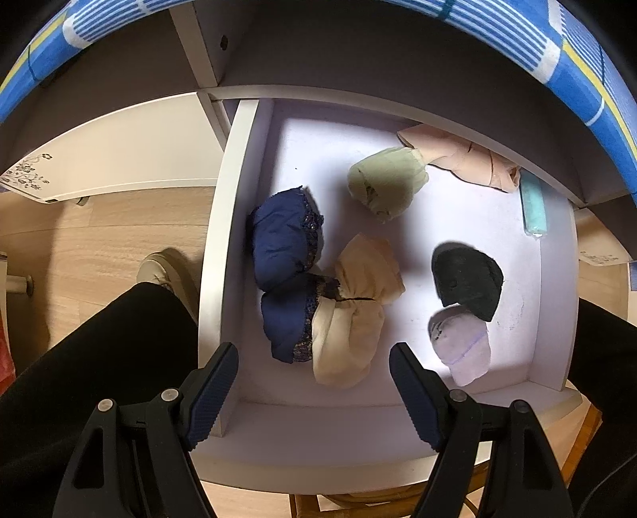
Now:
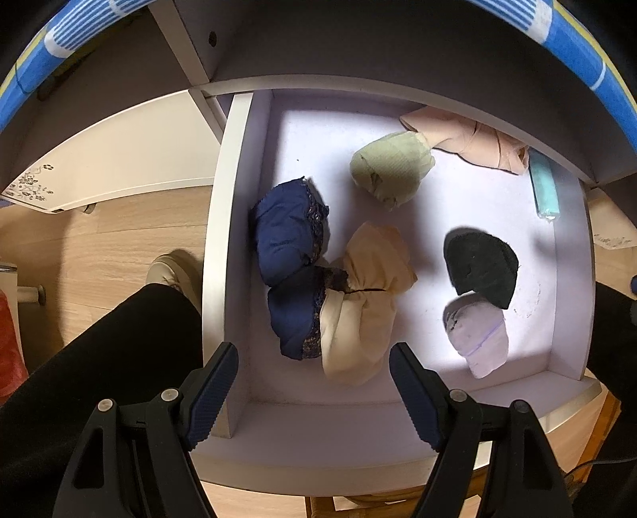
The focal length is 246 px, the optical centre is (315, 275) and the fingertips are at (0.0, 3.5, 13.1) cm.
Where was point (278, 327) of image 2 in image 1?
[270, 331]
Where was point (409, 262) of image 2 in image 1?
[398, 274]
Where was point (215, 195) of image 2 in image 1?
[217, 200]
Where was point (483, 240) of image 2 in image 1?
[470, 255]
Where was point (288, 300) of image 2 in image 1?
[281, 305]
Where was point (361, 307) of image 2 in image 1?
[351, 314]
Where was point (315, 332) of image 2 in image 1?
[306, 337]
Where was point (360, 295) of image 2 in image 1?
[350, 303]
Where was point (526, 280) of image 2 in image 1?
[510, 294]
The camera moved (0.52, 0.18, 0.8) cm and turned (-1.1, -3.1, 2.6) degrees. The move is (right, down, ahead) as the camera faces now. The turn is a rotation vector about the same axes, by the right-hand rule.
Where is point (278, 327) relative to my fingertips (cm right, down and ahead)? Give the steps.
In image 1: (270, 331)
Lens distortion: small
With the camera's turn undone = (270, 331) rotated by (1.1, 3.1, -2.6) degrees = (286, 327)
Parallax in x = 286 - 278 = 8 px, too small to triangulate
Depth by eye: about 18.2 cm
Right of the camera: about -2.8 cm
Down from the camera: about 4.0 cm
Offset = (right, down, depth) - fingertips = (-2.8, 4.0, 18.2) - (0.0, 3.5, 13.1) = (-2.8, 0.5, 5.1) cm
Between the fingers? no
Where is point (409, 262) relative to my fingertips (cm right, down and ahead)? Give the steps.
In image 1: (398, 274)
Lens distortion: small
With the camera's turn undone = (398, 274) rotated by (1.1, 3.1, -2.6) degrees = (413, 265)
Parallax in x = 413 - 409 = 4 px, too small to triangulate
Depth by eye: about 18.7 cm
Right of the camera: about 7.5 cm
Down from the camera: about -1.0 cm
Offset = (right, down, depth) - fingertips = (7.5, -1.0, 18.7) - (0.0, 3.5, 13.1) = (7.5, -4.5, 5.6) cm
Between the fingers? no
